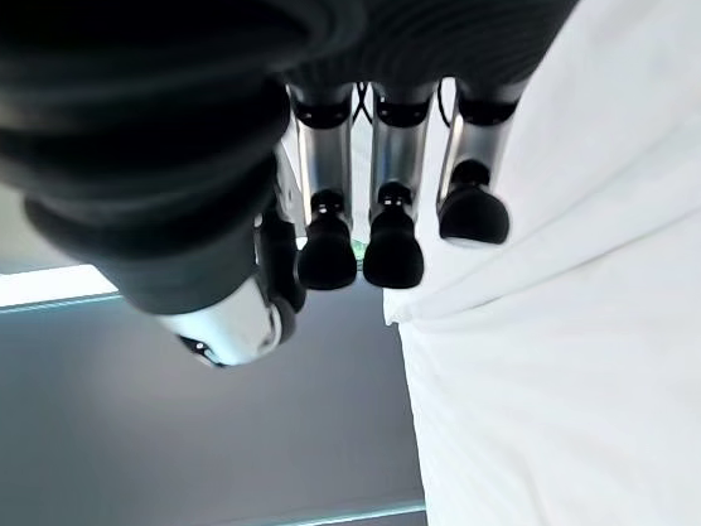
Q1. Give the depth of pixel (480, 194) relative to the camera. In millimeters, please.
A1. about 117 millimeters

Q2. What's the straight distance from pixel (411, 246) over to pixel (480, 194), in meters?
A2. about 0.027 meters

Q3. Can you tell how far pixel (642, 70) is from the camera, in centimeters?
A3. about 11.7 centimeters

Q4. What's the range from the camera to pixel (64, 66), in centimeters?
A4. about 4.4 centimeters

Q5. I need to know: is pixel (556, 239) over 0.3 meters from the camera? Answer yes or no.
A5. no

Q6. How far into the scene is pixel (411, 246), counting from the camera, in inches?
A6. about 5.2 inches

